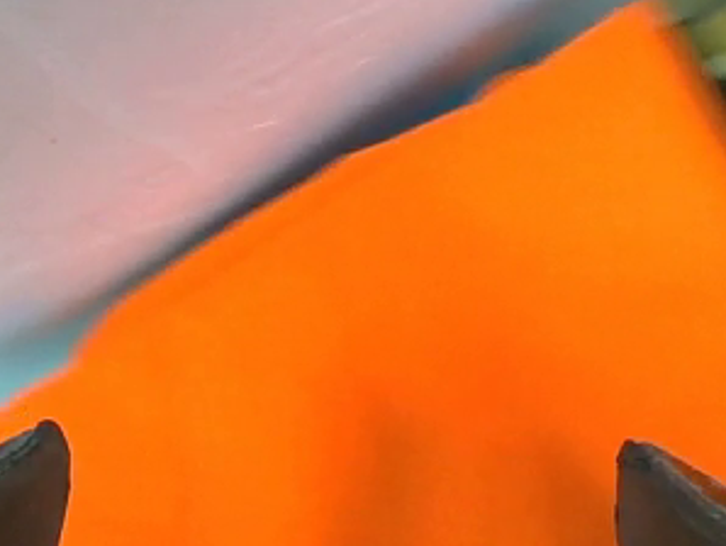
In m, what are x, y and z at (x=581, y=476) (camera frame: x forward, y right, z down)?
(0.219, 0.051, 0.047)

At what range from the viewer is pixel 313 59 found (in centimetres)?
20.8

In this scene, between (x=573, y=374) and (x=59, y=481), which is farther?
(x=573, y=374)

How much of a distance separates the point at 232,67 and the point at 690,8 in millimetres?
159

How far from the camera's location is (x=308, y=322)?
23.9 cm

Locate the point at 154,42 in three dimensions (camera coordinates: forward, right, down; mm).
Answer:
(170, -36, -40)

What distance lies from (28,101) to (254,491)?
11.4 cm

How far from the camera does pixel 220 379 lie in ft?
0.798

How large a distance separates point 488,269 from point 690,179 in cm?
5.2

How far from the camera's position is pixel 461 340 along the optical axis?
0.753ft

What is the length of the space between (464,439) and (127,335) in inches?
3.64

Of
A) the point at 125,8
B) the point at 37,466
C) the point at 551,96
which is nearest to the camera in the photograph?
the point at 37,466

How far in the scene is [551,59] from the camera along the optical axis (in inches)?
9.24

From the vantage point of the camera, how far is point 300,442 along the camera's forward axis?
9.26 inches

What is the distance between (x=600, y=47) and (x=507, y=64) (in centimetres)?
3.9

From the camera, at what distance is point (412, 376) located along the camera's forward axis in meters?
0.231

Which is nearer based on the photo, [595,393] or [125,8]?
[125,8]

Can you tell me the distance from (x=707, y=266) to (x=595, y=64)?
0.055 m

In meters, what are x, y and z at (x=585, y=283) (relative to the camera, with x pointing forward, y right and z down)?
(0.225, 0.053, 0.003)

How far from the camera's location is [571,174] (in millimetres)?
229

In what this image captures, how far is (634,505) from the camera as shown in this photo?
0.138 meters

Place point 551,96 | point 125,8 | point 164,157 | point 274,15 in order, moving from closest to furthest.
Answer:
point 125,8, point 274,15, point 164,157, point 551,96

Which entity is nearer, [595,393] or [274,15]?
[274,15]
